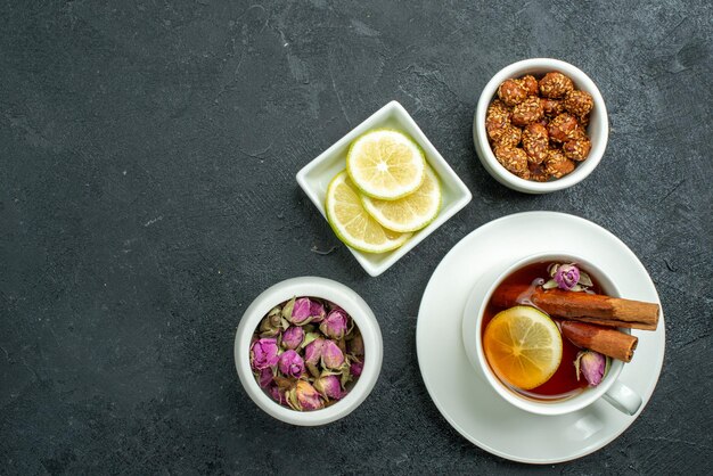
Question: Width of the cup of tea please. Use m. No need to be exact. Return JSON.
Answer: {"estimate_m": 0.09}

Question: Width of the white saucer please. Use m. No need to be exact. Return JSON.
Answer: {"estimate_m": 0.15}

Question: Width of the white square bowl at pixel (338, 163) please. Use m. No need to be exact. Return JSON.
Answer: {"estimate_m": 0.09}

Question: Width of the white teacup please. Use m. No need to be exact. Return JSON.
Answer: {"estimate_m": 0.09}

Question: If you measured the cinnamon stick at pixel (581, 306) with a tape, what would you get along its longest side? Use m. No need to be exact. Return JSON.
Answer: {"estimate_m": 0.09}

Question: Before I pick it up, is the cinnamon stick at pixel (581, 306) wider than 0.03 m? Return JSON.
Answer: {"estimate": false}

